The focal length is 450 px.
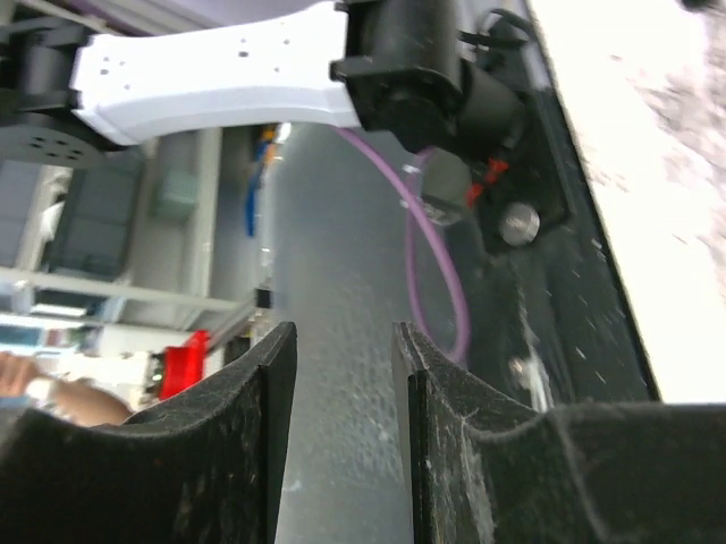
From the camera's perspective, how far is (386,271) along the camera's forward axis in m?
0.455

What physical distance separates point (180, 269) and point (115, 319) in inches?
13.74

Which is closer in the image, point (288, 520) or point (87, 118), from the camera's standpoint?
point (87, 118)

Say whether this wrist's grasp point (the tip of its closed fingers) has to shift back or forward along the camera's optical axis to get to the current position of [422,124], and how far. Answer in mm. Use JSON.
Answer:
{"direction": "forward", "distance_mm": 138}

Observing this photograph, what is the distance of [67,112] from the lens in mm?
302

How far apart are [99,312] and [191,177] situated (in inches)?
29.37

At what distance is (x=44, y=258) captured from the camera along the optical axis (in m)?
1.584

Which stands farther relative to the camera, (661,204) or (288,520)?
(288,520)

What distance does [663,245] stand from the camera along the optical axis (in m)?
0.241

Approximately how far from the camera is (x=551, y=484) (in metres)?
0.037

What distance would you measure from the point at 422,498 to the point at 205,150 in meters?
2.385

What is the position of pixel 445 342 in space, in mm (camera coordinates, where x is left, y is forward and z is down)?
(-65, 365, 56)

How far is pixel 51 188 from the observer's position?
5.424ft

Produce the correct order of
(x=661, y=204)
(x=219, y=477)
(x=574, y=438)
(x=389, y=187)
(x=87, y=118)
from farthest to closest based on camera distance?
1. (x=389, y=187)
2. (x=87, y=118)
3. (x=661, y=204)
4. (x=219, y=477)
5. (x=574, y=438)

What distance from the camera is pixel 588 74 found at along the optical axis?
0.299 m

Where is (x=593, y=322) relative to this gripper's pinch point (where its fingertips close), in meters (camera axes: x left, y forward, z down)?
(-0.144, 0.118, 0.011)

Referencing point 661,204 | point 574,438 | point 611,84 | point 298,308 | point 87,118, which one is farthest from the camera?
point 298,308

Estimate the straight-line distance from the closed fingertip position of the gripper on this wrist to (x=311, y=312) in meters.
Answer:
0.436

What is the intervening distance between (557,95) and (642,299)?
159 mm

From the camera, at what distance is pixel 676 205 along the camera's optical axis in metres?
0.239

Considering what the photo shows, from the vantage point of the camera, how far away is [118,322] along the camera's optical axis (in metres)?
1.975

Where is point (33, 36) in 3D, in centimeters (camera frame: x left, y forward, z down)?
(23.1, 30.8, -16.5)

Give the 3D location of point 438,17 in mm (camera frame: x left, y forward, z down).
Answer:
(-43, 259, -150)

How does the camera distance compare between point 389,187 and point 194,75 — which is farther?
point 389,187

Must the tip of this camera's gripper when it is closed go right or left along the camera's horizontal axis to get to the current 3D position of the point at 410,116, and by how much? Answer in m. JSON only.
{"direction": "right", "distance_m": 0.035}

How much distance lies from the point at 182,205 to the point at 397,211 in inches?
75.01

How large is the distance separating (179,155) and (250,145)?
0.432m
